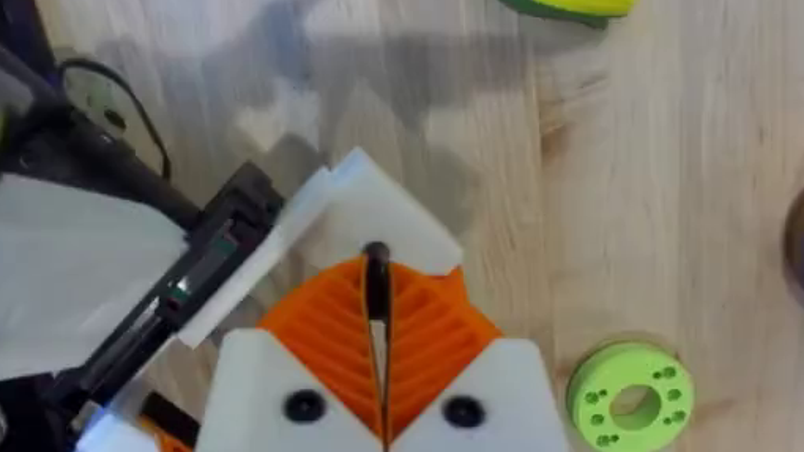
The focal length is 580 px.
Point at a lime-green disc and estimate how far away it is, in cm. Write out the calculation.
Location: (629, 364)
Endpoints: (566, 399), (692, 399)
Span in the image = 692 - 566 = 126 px
True span ≈ 9.0 cm
Depth = focal length × true span / span in the image = 580 × 9.0 / 126 = 41.4 cm
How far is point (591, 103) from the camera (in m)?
0.367
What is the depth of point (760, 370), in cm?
43.4
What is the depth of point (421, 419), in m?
0.122
